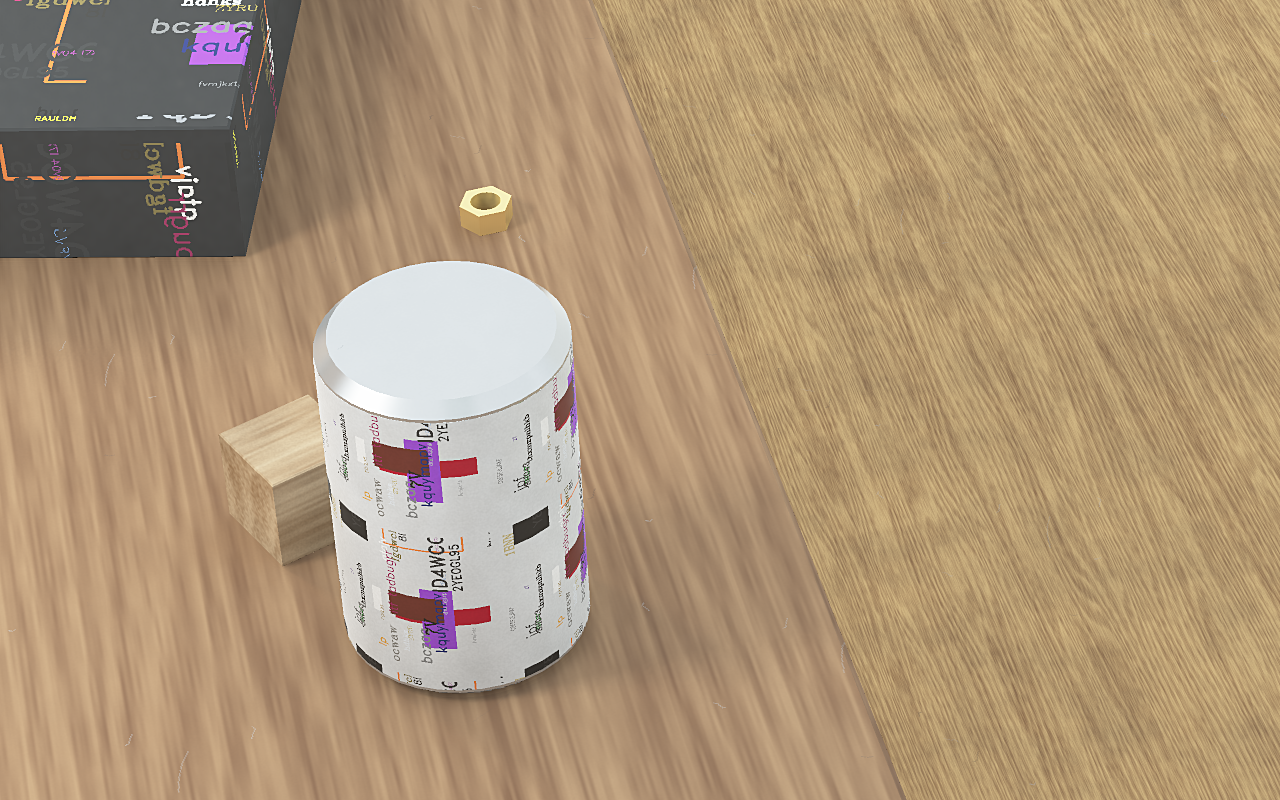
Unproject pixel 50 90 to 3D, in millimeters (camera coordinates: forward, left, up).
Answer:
(1331, 199, 105)

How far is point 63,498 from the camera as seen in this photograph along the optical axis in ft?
4.077

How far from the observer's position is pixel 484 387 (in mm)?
1098

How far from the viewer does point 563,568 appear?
114.9 cm

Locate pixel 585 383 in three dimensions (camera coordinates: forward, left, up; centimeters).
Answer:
(127.8, 1.8, 0.5)

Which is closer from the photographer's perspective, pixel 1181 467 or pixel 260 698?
pixel 260 698

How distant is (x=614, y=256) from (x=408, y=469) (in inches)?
9.57

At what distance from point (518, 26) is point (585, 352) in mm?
202

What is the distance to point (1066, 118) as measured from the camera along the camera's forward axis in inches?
118.51

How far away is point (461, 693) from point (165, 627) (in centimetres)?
9.8

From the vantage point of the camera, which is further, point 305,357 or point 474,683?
point 305,357

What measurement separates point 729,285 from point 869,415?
18.4cm

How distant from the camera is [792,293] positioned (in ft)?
9.345

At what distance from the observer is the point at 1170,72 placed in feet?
10.019

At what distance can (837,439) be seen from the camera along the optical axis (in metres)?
2.713

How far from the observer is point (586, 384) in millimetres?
1277

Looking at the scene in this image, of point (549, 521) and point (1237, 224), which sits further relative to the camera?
point (1237, 224)
